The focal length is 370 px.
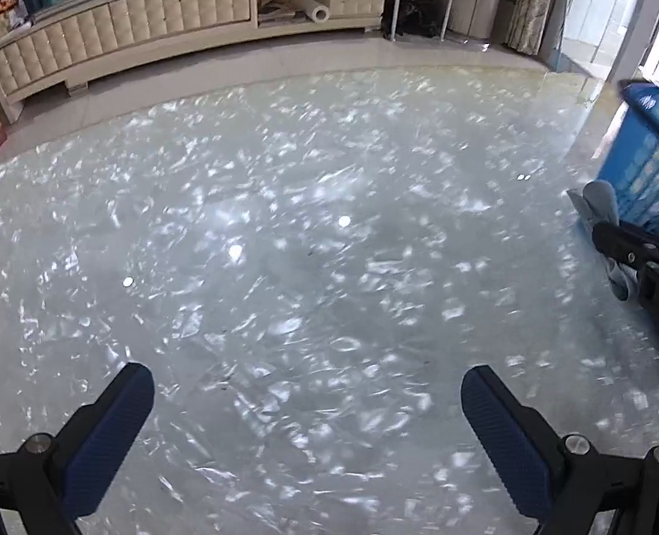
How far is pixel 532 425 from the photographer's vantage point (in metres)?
0.074

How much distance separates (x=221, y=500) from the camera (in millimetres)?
151

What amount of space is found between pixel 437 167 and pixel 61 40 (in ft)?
4.737

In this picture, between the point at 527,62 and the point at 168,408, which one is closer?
the point at 168,408

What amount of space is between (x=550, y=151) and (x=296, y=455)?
378 mm

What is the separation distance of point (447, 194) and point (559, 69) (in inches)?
81.22

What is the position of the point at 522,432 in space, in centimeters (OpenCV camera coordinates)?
(4.7, 3.9, 7.2)

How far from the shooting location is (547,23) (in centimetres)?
143.0

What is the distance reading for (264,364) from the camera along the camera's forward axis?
0.637ft

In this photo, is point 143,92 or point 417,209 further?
point 143,92

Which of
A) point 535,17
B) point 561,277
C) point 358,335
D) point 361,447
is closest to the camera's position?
point 361,447

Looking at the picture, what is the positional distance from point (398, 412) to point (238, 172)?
207 millimetres

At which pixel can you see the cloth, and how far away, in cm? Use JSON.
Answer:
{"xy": [597, 205], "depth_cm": 21.2}

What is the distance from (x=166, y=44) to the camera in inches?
44.13

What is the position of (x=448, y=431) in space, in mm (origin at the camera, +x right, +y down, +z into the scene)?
(66, 90, 179)

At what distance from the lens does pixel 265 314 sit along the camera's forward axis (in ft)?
0.691

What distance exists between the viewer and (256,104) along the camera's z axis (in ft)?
1.072

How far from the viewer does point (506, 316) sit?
0.723ft
